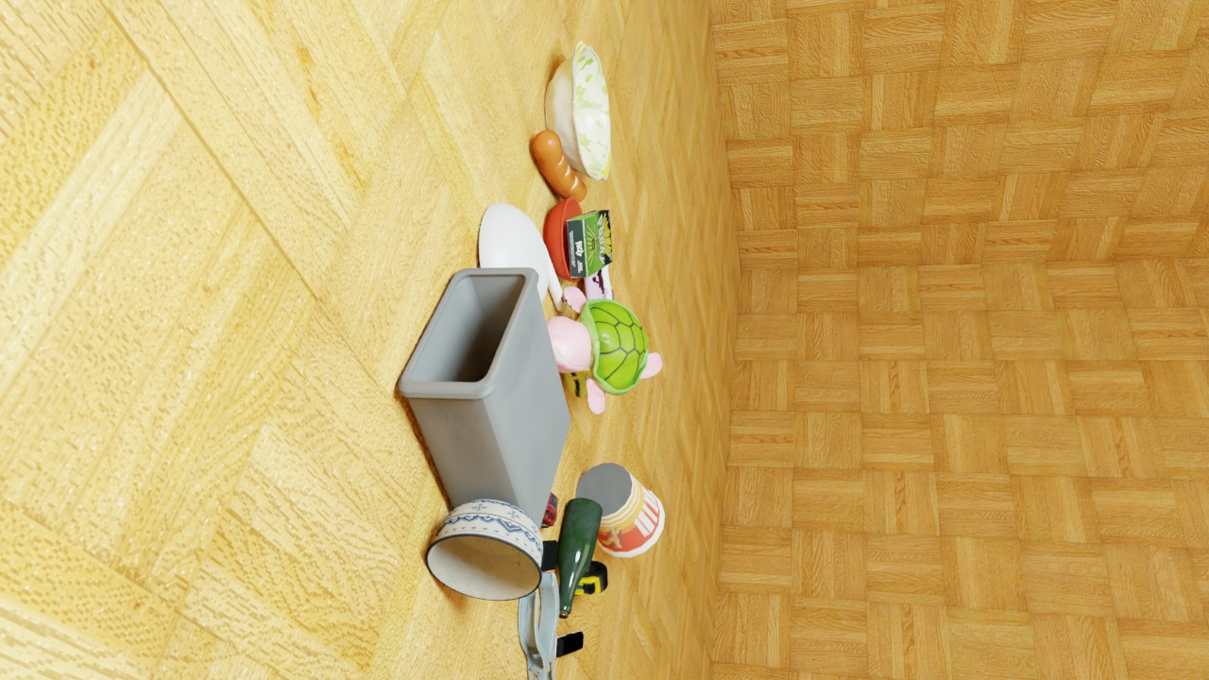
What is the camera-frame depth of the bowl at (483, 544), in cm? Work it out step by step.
Edge pixels: (426, 552), (542, 552)
True span across the line of sight ≈ 11.6 cm
Apparent span = 542 − 426 = 116 px
Focal length ≈ 870 px
Distance from the camera = focal length × true span / apparent span = 870 × 11.6 / 116 = 87.0 cm
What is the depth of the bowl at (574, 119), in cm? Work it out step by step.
Edge pixels: (581, 42), (589, 177)
True span across the line of sight ≈ 19.7 cm
Apparent span = √((589 − 581)² + (177 − 42)²) = 135 px
Distance from the camera = focal length × true span / apparent span = 870 × 19.7 / 135 = 127.0 cm
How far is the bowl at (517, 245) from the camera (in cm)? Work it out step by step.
Edge pixels: (490, 205), (541, 299)
True span across the line of sight ≈ 12.8 cm
Apparent span = √((541 − 490)² + (299 − 205)²) = 107 px
Distance from the camera = focal length × true span / apparent span = 870 × 12.8 / 107 = 104.1 cm
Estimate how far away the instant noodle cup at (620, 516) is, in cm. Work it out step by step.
Edge pixels: (600, 464), (644, 552)
True span across the line of sight ≈ 15.9 cm
Apparent span = √((644 − 600)² + (552 − 464)²) = 98 px
Distance from the camera = focal length × true span / apparent span = 870 × 15.9 / 98 = 141.2 cm
